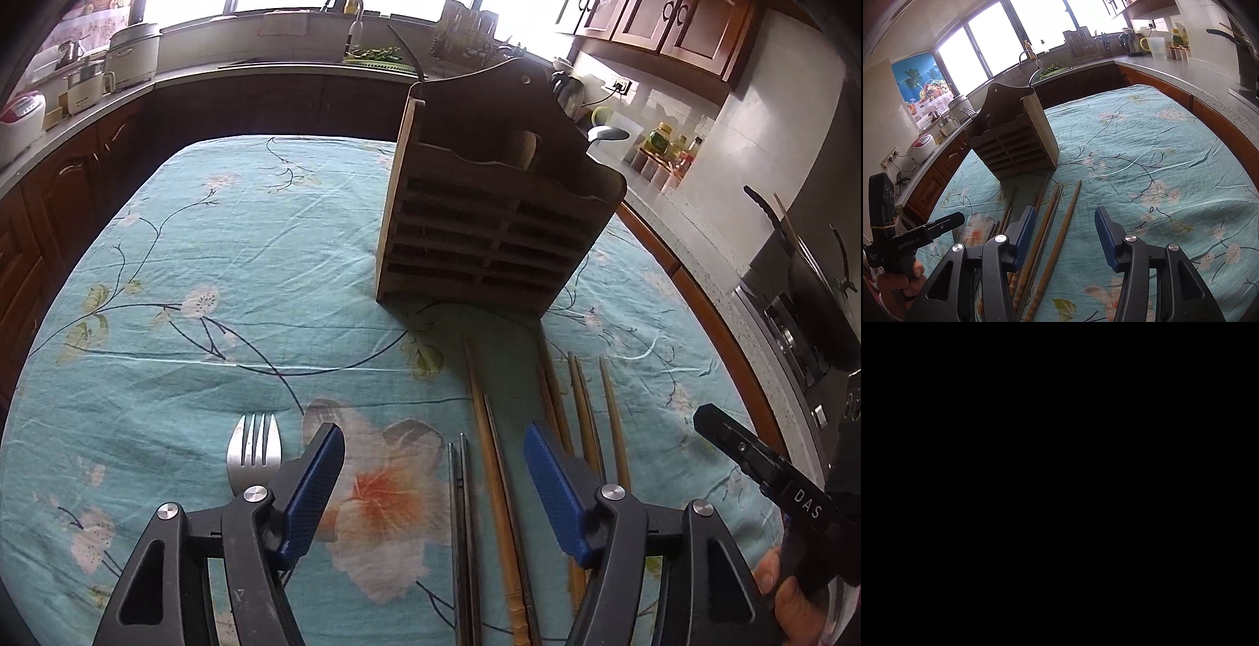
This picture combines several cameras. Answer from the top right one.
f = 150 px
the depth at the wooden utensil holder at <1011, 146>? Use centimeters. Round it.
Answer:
24 cm.
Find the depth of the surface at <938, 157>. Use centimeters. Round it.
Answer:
83 cm.
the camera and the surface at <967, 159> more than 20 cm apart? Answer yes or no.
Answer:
Yes.
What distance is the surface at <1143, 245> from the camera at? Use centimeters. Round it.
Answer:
7 cm.
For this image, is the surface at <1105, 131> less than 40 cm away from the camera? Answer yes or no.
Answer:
Yes.
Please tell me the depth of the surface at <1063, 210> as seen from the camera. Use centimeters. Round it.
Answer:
20 cm.
